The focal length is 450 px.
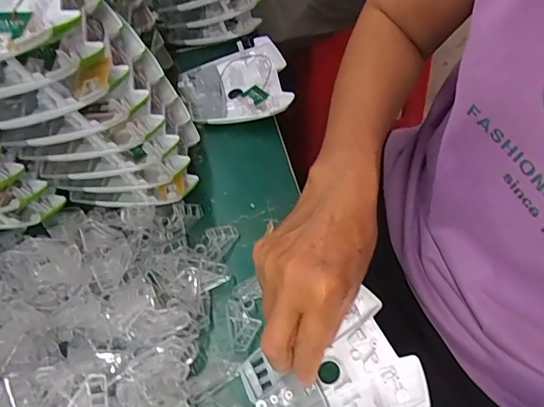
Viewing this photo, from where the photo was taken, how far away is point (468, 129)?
311 mm

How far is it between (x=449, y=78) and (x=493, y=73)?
7.61 inches

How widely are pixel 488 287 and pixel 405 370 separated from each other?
0.122m

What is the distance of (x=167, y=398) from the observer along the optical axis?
28.7 centimetres

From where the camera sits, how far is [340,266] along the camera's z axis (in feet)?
0.887

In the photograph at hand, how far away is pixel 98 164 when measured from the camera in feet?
1.177

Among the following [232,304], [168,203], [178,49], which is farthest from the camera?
[178,49]

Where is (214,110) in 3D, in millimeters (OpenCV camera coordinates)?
(-57, -93, 457)

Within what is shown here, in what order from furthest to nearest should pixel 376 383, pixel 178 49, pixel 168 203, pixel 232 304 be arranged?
pixel 178 49 → pixel 168 203 → pixel 232 304 → pixel 376 383

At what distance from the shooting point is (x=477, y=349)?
40.3cm

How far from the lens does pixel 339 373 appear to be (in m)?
0.316

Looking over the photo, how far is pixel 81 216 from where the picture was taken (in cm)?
37.9

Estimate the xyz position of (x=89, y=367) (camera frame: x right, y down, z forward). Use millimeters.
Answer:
(-121, 109, 306)

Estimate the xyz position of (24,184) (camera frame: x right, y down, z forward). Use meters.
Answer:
(-0.200, -0.016, 0.378)

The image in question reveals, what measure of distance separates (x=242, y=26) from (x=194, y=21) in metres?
0.052

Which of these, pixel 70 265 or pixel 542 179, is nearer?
pixel 542 179

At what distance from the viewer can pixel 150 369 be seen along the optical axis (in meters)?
0.306

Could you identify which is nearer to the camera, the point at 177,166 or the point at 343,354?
the point at 343,354

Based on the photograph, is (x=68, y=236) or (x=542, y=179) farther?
(x=68, y=236)

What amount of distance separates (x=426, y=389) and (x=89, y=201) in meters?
0.307

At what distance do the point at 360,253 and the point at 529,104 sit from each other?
136 millimetres

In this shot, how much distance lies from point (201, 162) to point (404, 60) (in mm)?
203

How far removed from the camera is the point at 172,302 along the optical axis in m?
0.327
